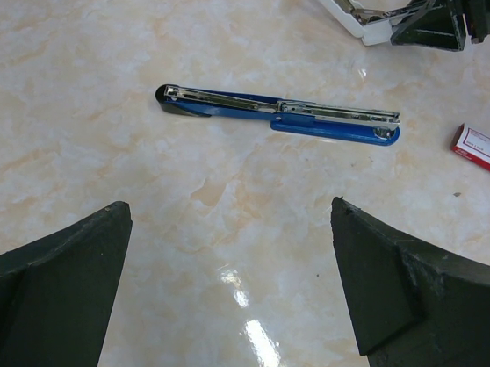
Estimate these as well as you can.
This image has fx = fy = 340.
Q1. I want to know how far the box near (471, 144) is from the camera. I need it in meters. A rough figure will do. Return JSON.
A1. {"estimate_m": 0.39}

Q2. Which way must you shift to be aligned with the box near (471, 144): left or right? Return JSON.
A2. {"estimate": "right"}

